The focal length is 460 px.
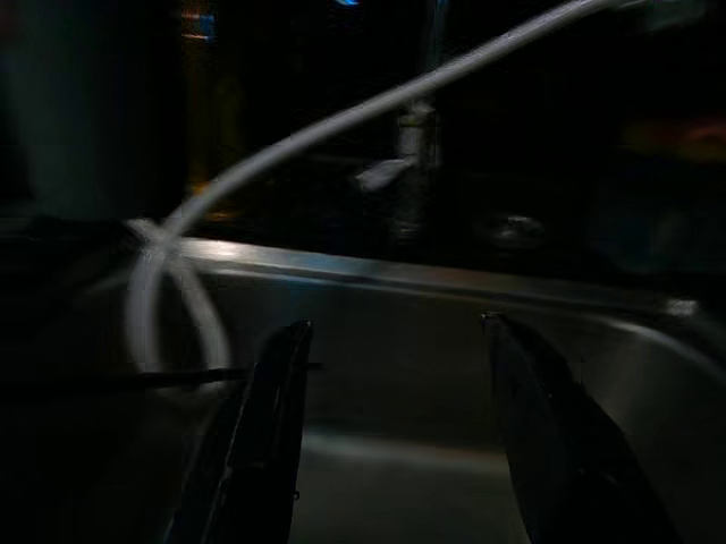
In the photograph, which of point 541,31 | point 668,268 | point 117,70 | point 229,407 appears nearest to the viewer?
point 229,407

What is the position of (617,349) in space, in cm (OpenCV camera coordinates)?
(22.7, 8.1, 41.7)

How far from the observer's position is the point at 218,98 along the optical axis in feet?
1.297

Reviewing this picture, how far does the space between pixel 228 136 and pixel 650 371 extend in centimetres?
42.9

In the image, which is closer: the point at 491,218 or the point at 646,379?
the point at 646,379

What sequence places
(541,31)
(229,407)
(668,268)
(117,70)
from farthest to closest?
(668,268) → (117,70) → (541,31) → (229,407)

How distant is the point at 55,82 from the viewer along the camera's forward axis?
0.348 m

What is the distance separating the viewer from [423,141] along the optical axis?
0.392 meters

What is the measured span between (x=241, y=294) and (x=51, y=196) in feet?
0.588

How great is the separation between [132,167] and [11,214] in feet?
0.366

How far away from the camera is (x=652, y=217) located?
410mm

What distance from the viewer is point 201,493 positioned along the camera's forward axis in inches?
2.42

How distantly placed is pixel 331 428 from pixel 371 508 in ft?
0.284

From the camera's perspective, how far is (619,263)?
17.24 inches

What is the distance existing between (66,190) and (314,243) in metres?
0.217

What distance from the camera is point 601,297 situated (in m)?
0.429

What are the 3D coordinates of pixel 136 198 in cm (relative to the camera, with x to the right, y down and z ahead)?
(-21.1, -5.7, 41.3)

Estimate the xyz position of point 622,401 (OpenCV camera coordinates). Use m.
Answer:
(0.230, 0.128, 0.414)

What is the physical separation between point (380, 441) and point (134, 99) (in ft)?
1.313

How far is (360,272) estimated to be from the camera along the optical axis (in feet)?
1.386

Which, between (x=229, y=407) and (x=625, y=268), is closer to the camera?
(x=229, y=407)

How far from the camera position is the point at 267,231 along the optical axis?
44.4cm
